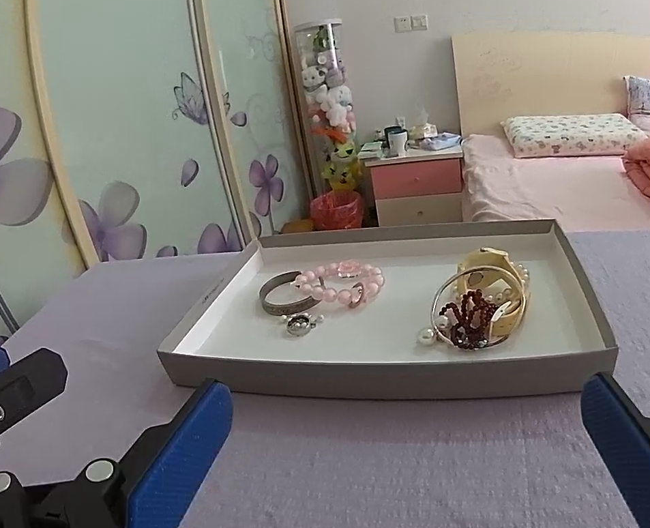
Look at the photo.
Operator: Camera distance of point [205, 226] (m)? A rough figure will do. Digits only.
Robot: 1.5
Operator: What is the Euclidean distance between point [174, 54] and point [490, 65] (m)? A rough figure will do. Digits only.
Robot: 1.5
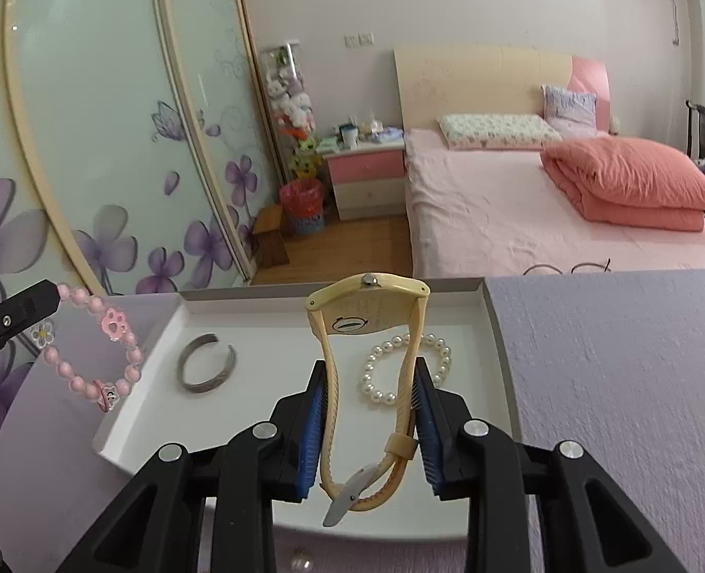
Operator: Camera distance of point [351, 126] (m)? A rough figure will do. Digits only.
Robot: 1.8
Operator: What is the Euclidean distance between point [468, 215] and point [244, 92] (m)? A rough figure will do. Digits only.
Robot: 1.5
